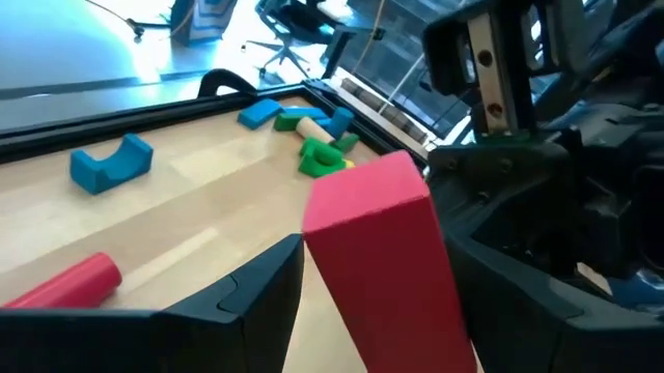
<question>Measure how far the red block at (383,258) and the point at (67,145) are from each other.
A: 356 mm
B: 165 mm</question>
<answer>A</answer>
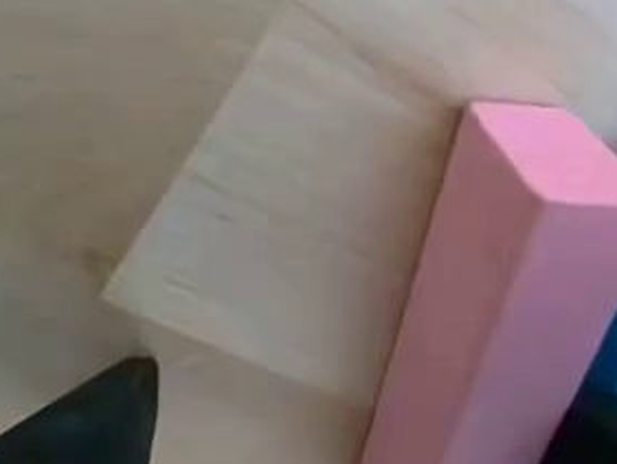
<question>Measure how far the pink block at (499,350) and the point at (91,392) are from each other.
A: 49 mm
B: 89 mm</question>
<answer>A</answer>
